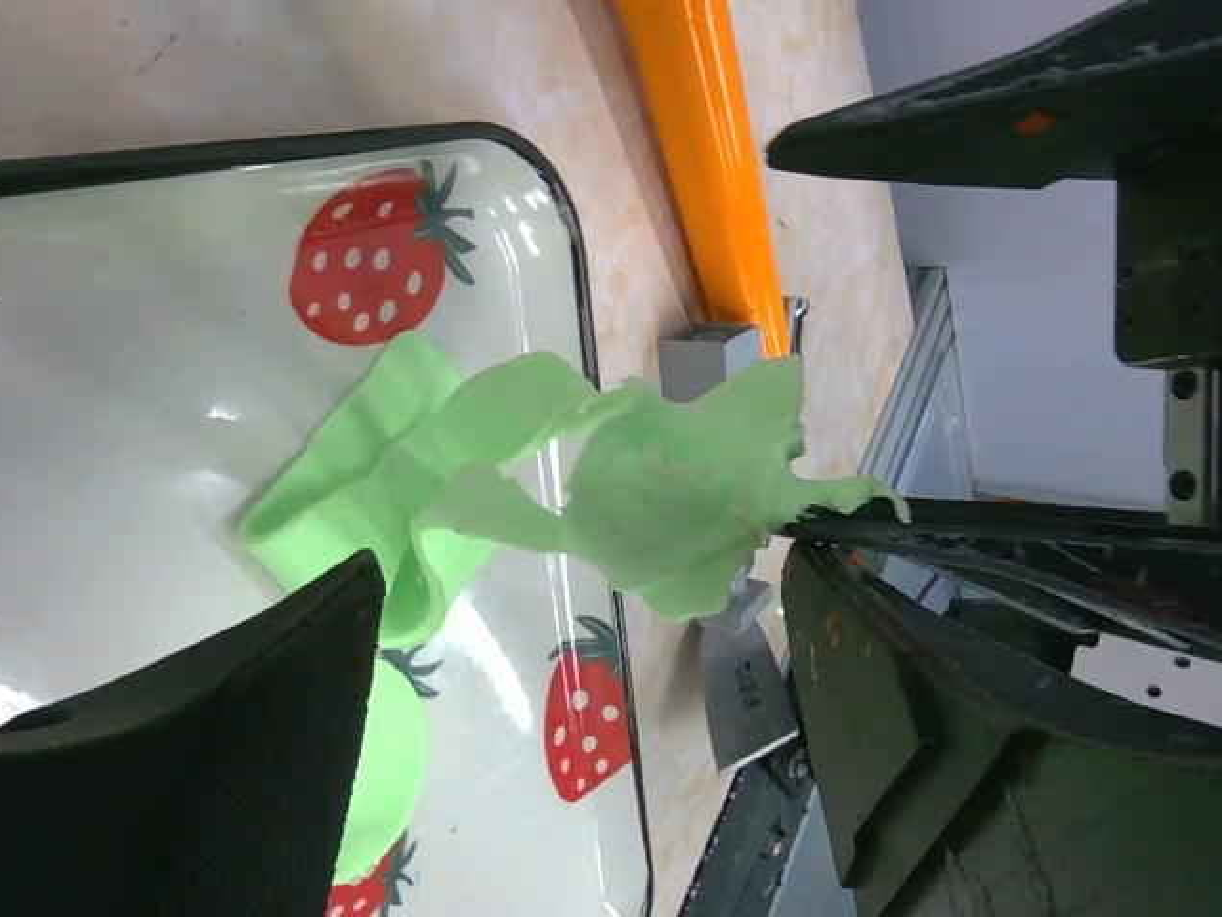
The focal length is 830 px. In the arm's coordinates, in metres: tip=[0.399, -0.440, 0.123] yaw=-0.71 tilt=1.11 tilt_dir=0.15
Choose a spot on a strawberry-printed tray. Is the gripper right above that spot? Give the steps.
Strawberry-printed tray: pixel (79, 333)
Spot straight below the gripper: (593, 565)
Offset right in the picture ≈ -0.048 m
Offset up in the picture ≈ 0.042 m
Picture right, in the arm's axes = (cos(yaw), sin(yaw)) = (cos(-0.71), sin(-0.71)) = (0.758, -0.652)
Picture up, in the arm's axes = (-sin(yaw), cos(yaw)) = (0.652, 0.758)
Move = offset right × picture right + offset up × picture up = -0.048 × (0.758, -0.652) + 0.042 × (0.652, 0.758) = (-0.009, 0.063) m
Target = tip + move = (0.399, -0.440) + (-0.009, 0.063) = (0.390, -0.377) m
Length of the move = √((-0.009)² + 0.063²) = 0.064 m
Lined up (within 0.02 m)? 0.064 ≥ 0.02, so no
